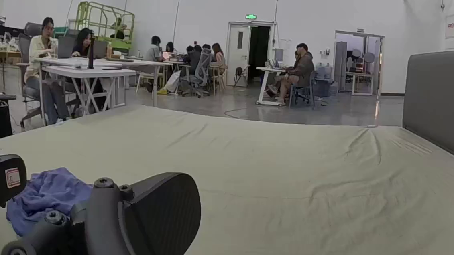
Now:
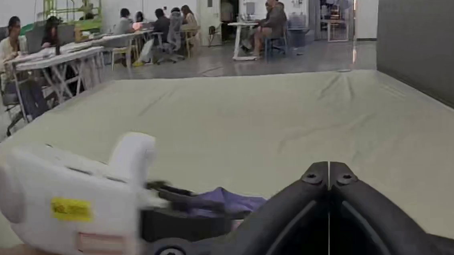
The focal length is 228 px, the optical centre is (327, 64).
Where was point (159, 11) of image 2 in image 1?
[190, 47]
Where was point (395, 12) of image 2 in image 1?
[424, 73]
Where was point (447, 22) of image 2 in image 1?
out of view
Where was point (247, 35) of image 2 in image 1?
[274, 80]
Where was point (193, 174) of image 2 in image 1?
[225, 212]
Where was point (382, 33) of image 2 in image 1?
[410, 92]
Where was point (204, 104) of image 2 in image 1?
[235, 146]
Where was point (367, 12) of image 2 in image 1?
[395, 68]
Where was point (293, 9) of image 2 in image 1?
[320, 59]
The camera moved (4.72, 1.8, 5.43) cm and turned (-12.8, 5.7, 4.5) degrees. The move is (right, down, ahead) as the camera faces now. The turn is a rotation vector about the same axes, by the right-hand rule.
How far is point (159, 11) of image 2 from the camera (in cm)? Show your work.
Match in image 1: (190, 47)
Lens distortion: too large to triangulate
Depth by eye ~ 396.6 cm
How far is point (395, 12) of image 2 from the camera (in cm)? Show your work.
Match in image 1: (424, 73)
Lens distortion: too large to triangulate
Depth by eye ~ 126.8 cm
